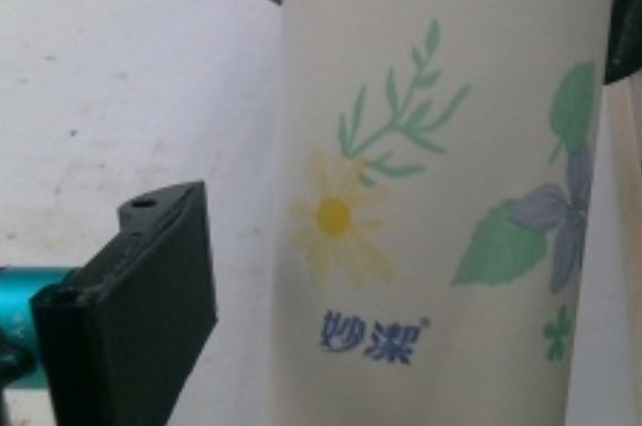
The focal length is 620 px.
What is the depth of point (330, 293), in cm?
7.7
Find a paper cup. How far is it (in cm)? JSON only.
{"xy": [430, 200], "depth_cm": 7.3}
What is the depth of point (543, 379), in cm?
8.2
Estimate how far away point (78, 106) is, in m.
0.23
